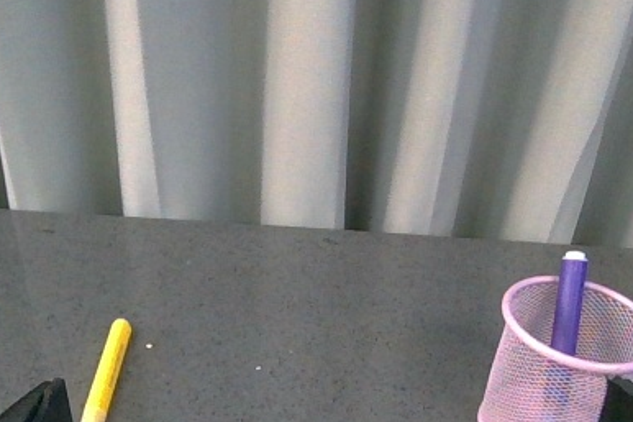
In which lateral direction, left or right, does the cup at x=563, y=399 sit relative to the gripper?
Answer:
Right.
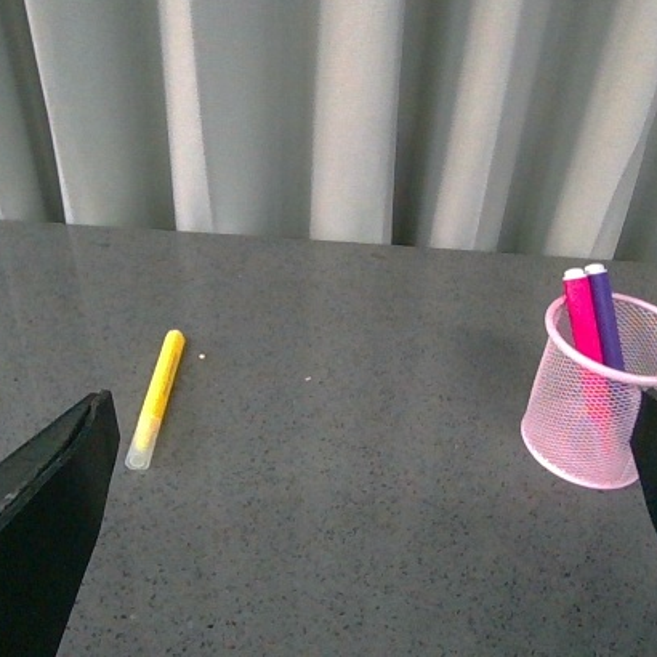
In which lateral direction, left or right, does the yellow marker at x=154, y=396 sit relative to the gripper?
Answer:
Left.
